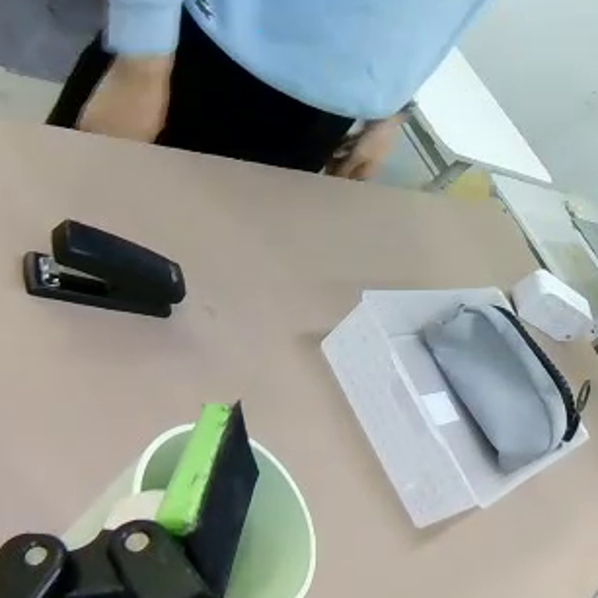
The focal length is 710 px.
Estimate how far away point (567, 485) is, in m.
0.796
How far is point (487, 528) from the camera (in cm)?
63.5
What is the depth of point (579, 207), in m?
2.843
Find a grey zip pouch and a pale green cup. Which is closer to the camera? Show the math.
Grey zip pouch: at (489, 382), depth ≈ 74.0 cm
Pale green cup: at (275, 546), depth ≈ 28.8 cm
Depths: 28.8 < 74.0
Answer: pale green cup
